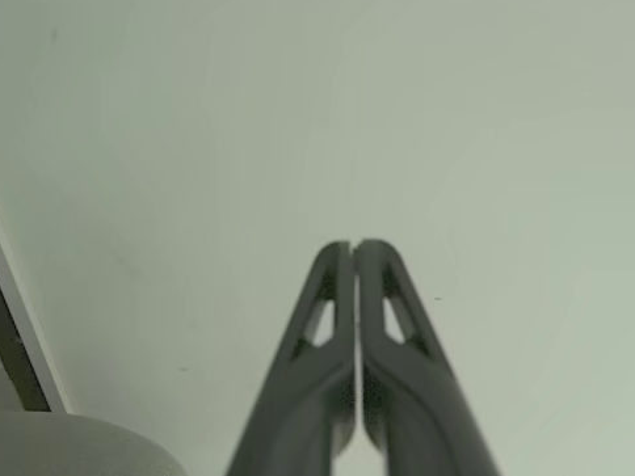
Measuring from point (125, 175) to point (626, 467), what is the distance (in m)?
0.863

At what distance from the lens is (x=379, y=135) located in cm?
67.6

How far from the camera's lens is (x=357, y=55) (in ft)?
2.048

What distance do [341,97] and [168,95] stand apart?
180 millimetres

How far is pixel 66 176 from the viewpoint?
73.6 cm

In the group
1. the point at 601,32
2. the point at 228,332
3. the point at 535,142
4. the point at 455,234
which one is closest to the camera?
the point at 601,32

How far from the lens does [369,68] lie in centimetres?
63.0

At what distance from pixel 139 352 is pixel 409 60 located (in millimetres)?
556

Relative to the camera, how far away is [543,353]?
0.853m

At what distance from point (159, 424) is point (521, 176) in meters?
0.664

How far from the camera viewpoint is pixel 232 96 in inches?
26.02

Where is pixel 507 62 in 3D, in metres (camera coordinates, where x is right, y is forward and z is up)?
(0.187, 0.616, 0.173)

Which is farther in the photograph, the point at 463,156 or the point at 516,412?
the point at 516,412

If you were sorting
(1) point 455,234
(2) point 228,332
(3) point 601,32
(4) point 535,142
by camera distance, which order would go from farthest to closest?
(2) point 228,332, (1) point 455,234, (4) point 535,142, (3) point 601,32

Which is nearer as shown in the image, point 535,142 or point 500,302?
point 535,142

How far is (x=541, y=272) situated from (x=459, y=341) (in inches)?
5.93

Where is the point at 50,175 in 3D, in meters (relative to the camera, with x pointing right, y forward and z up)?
(-0.304, 0.735, 0.072)

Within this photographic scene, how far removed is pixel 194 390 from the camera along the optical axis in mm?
951

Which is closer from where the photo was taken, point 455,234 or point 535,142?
point 535,142

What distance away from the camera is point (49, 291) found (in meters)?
0.851

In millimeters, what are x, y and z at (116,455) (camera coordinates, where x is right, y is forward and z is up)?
(-199, 647, -216)

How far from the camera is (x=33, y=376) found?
94.7 cm

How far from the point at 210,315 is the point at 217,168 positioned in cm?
22.9
